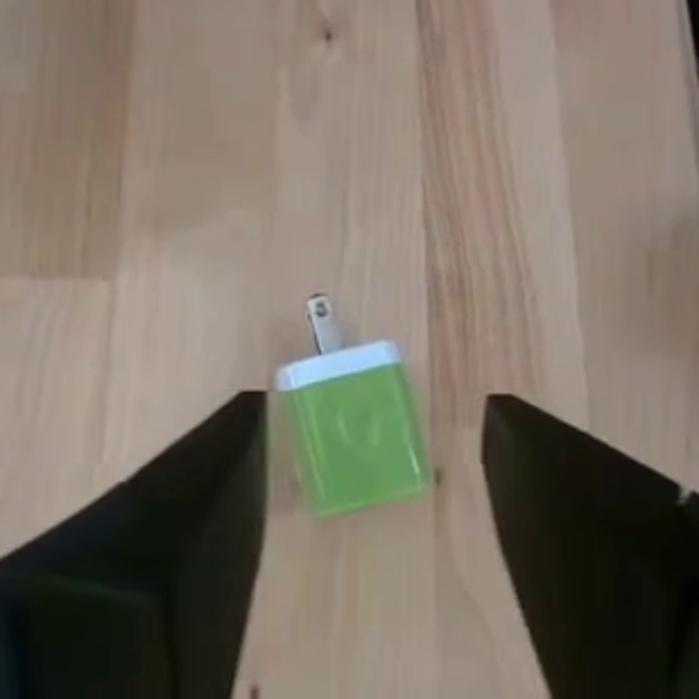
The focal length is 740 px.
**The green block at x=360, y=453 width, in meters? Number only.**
0.030

